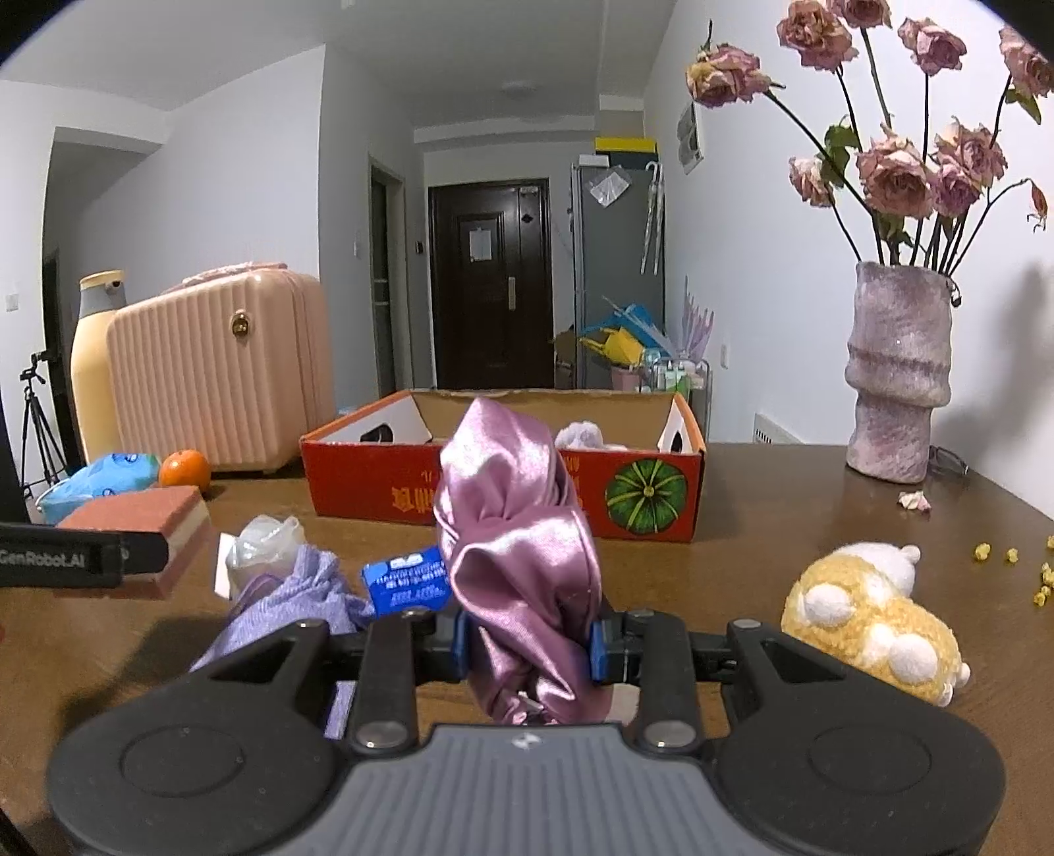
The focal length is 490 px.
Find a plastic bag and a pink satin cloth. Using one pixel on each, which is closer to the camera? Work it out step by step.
Plastic bag: at (265, 548), depth ~ 25.0 cm
Pink satin cloth: at (514, 530), depth ~ 11.1 cm
Depths: 11.1 < 25.0
Answer: pink satin cloth
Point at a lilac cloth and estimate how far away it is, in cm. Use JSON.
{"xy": [316, 590], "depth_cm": 23.7}
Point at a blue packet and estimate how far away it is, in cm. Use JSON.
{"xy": [400, 583], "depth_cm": 26.2}
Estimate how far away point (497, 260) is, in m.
4.429
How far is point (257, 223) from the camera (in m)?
2.329
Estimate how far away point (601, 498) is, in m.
0.351
